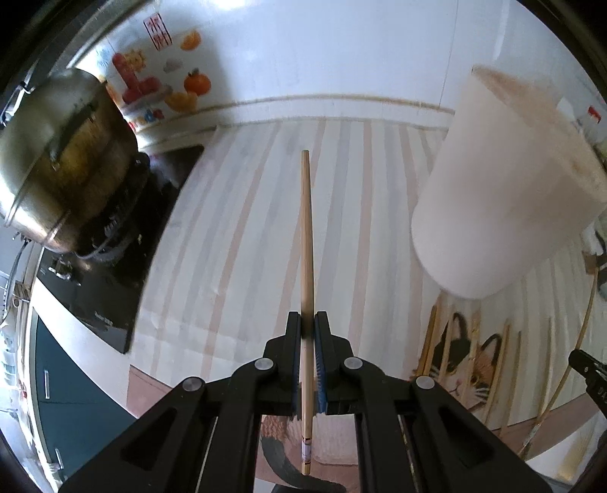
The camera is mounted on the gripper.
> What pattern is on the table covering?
stripes
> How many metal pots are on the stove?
one
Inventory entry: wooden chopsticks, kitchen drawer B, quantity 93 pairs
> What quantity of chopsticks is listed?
93 pairs
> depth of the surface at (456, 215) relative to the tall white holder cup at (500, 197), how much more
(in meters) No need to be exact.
0.05
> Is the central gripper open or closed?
closed on a stick
